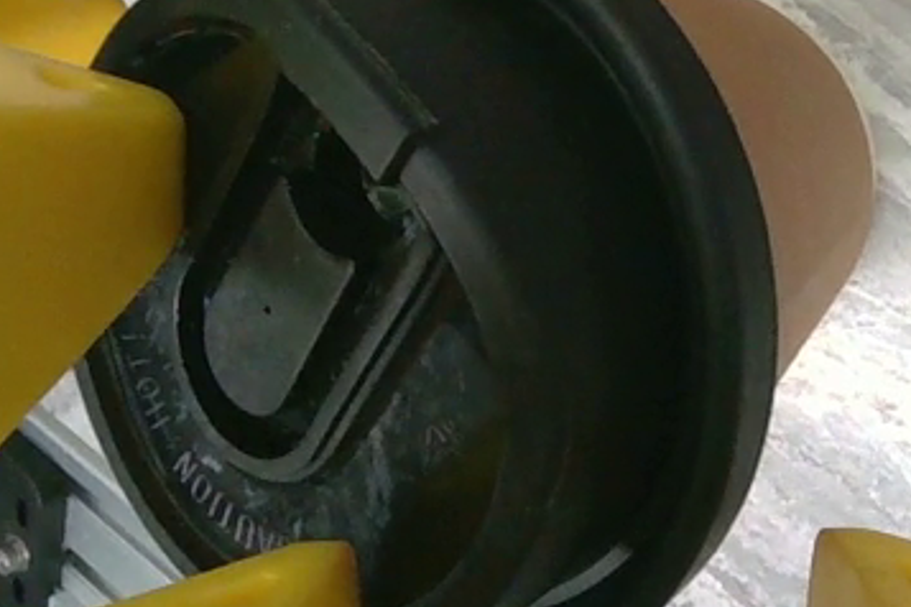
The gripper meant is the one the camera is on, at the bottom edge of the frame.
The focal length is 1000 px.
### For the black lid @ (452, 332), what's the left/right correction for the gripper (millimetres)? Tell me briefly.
Should be 11 millimetres left.

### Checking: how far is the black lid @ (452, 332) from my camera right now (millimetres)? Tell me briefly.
About 83 millimetres from the camera.

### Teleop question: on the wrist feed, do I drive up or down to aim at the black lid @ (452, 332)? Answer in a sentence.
That's a move up.

